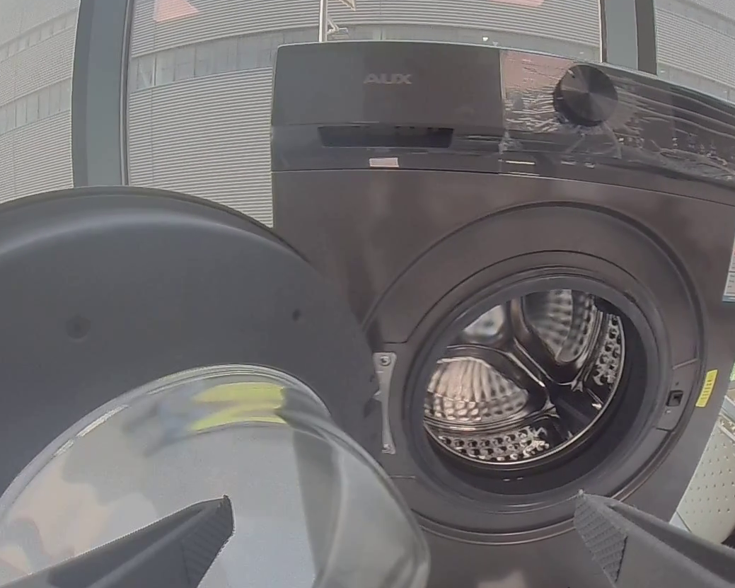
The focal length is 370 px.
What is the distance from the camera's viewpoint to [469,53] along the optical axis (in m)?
0.306

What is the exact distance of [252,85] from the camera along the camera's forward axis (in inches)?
37.74

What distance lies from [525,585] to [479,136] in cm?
66.5

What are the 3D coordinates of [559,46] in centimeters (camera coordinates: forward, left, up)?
(84.5, -52.4, 70.6)

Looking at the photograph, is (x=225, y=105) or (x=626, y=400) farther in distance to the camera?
(x=225, y=105)

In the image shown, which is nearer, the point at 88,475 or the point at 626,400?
the point at 88,475

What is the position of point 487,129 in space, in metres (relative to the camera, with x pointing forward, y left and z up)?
(0.310, -0.107, 0.151)

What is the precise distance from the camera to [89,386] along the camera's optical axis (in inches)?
4.94

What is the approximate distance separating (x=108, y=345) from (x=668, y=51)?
1372 mm

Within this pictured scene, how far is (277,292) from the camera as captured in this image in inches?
8.61

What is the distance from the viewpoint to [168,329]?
15.7 centimetres

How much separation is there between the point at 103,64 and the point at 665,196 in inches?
52.92

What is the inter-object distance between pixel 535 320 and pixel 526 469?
0.961 feet

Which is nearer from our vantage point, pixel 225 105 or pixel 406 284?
pixel 406 284

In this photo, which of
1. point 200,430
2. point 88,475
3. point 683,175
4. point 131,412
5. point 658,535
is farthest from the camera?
point 683,175

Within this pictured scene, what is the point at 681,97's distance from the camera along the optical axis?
28.9 cm

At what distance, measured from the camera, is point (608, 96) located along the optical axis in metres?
0.290

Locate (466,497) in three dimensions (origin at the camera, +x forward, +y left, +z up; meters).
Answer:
(0.434, -0.129, -0.269)

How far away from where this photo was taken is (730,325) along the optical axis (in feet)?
1.127

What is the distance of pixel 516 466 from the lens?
1.609 ft

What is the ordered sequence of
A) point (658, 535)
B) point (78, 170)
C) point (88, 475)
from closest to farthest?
point (658, 535) → point (88, 475) → point (78, 170)

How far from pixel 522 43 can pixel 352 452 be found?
1109 millimetres

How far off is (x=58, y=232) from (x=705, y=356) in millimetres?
606
